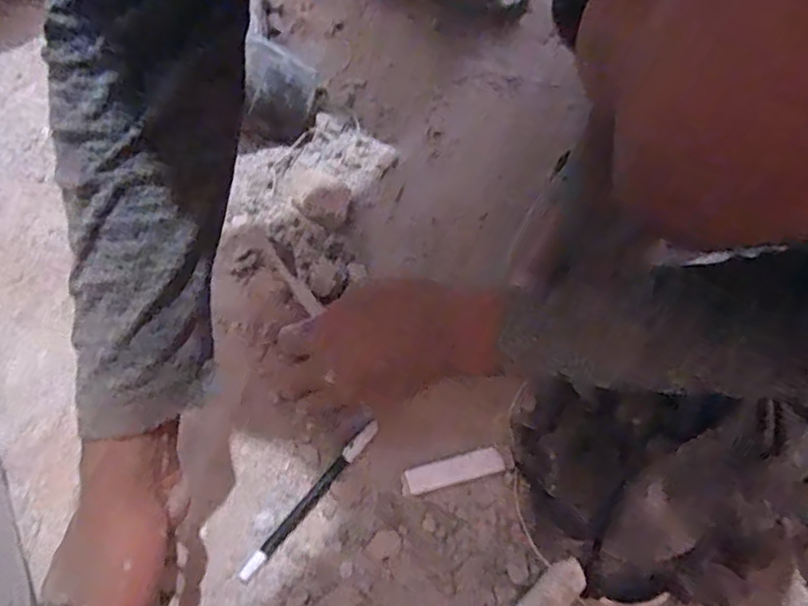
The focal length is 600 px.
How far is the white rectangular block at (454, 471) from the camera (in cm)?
45.3
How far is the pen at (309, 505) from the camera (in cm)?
44.2
